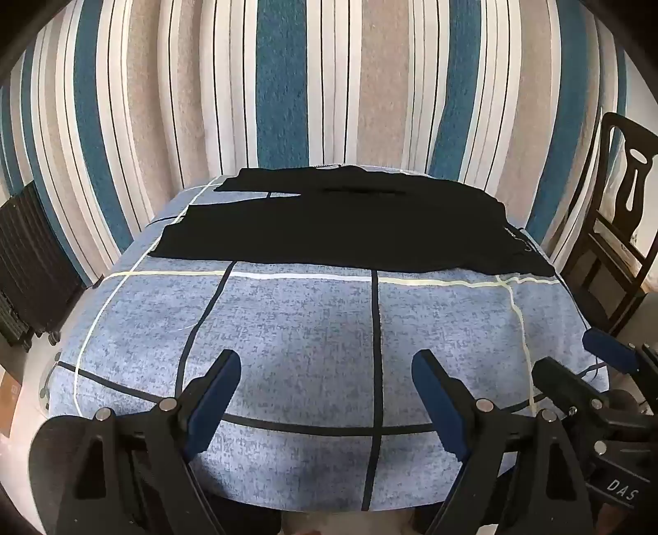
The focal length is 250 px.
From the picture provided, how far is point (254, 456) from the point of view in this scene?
15.5cm

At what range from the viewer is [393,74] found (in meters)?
0.42

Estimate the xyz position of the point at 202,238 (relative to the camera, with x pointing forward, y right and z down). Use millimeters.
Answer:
(342, -180, -65)

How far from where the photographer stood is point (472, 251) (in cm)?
30.5

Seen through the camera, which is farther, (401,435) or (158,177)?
(158,177)

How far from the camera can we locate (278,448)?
161 millimetres

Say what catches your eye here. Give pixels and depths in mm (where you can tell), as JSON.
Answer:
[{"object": "striped curtain", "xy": [329, 82], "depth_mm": 479}, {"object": "dark wooden chair", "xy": [617, 214]}, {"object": "blue checked cloth", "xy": [296, 329], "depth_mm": 231}]

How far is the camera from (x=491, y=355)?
20.3 cm

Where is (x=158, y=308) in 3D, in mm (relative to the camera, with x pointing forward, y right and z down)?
(253, -196, 30)

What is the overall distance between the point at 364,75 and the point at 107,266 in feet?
3.78

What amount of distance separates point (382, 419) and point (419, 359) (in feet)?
0.32

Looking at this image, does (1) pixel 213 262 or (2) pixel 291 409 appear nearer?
(2) pixel 291 409

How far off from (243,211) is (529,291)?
45.0 centimetres

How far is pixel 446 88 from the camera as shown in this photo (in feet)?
1.43

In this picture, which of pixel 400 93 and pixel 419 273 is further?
pixel 400 93

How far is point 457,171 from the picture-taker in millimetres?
601

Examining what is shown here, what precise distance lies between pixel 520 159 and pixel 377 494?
2.680ft

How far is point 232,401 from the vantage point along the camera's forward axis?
18.4 cm
